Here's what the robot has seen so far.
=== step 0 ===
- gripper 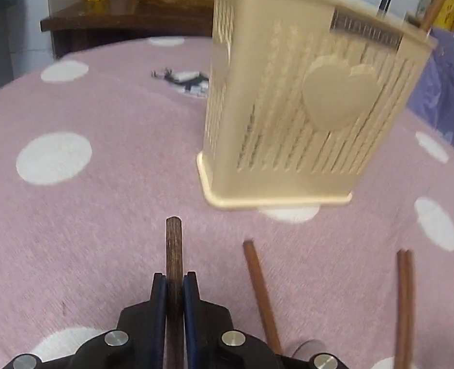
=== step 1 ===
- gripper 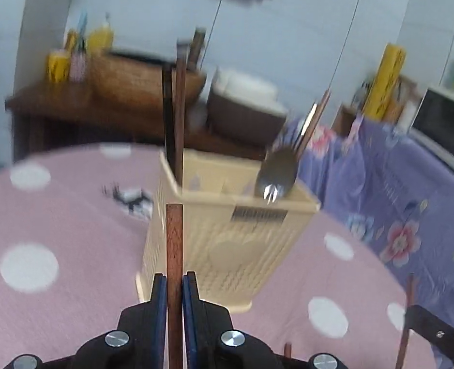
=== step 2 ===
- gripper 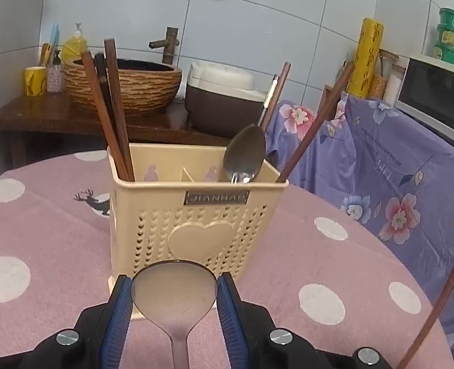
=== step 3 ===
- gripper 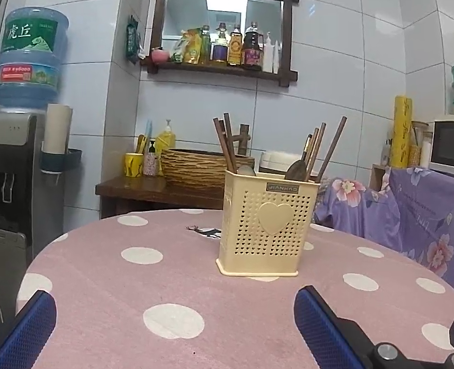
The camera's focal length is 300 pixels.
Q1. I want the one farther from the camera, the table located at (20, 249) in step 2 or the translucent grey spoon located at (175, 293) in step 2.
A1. table

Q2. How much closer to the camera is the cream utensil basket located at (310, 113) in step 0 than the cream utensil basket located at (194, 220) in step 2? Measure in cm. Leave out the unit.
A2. 5.4

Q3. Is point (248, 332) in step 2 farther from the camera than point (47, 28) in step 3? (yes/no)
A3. no

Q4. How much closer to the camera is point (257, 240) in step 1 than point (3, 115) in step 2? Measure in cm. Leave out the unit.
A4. 40.6

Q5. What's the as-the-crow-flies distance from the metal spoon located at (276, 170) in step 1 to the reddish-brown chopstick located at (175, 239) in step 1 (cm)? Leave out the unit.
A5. 19.5

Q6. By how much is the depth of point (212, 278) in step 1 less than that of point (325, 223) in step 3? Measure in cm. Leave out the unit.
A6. 75.3

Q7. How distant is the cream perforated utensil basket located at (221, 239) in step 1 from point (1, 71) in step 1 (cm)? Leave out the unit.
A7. 87.4

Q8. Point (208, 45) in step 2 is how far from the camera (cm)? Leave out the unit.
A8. 113.3

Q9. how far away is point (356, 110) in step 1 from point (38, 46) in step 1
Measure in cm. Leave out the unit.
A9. 132.9

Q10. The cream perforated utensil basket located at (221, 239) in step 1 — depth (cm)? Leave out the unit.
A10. 24.2

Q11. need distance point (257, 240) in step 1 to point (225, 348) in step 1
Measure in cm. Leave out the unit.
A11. 19.0

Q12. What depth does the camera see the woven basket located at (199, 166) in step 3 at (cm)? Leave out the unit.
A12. 105.3

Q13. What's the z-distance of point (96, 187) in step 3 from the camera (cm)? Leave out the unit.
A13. 101.5

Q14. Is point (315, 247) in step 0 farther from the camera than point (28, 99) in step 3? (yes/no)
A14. no

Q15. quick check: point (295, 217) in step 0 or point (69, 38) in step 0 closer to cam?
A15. point (295, 217) in step 0

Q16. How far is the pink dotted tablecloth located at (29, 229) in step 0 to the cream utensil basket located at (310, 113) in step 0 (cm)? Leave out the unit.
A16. 19.5

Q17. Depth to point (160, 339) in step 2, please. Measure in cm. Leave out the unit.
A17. 24.7

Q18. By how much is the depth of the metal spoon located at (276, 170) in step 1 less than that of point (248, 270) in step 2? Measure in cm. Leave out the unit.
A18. 8.0

